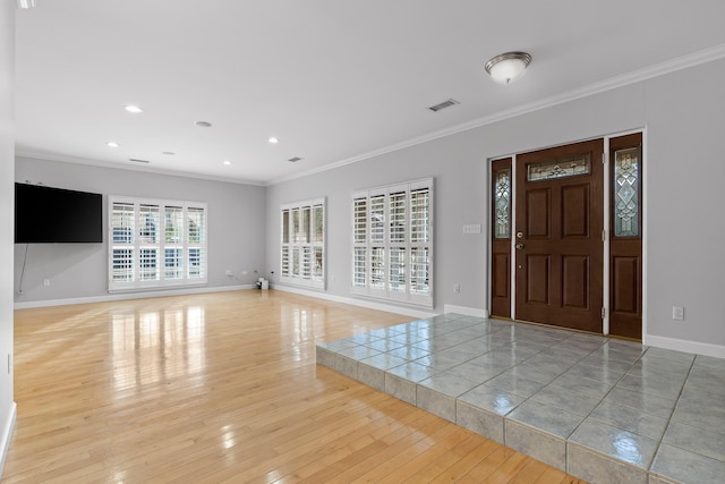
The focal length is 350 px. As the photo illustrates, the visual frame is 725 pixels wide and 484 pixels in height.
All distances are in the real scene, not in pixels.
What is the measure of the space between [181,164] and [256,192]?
2.09 metres

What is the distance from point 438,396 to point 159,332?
12.1 ft

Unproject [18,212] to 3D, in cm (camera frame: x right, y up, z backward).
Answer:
(-545, 47, -556)

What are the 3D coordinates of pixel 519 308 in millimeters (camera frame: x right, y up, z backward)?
(1905, -811, -4258)

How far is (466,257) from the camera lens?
470 cm

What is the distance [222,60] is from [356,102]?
4.85 ft

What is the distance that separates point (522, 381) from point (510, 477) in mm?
902

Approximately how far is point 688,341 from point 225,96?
505cm

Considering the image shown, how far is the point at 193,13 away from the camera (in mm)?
2432

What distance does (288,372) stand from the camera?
2996mm

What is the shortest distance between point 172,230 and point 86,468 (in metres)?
6.63

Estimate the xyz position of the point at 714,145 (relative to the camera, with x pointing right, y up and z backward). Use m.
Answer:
(3.00, 0.82, -2.99)

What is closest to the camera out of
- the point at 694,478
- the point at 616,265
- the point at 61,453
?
the point at 694,478

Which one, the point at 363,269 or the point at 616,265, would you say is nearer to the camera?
the point at 616,265

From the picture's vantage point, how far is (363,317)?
17.0 feet

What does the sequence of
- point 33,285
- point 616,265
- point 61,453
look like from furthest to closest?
1. point 33,285
2. point 616,265
3. point 61,453

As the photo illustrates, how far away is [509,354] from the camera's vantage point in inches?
120

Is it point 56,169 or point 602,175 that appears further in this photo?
point 56,169

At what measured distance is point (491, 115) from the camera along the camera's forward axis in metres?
4.38

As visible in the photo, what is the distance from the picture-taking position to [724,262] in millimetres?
2932

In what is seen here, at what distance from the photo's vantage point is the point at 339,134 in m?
5.12

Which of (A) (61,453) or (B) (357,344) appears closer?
(A) (61,453)

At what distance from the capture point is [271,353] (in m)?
3.52
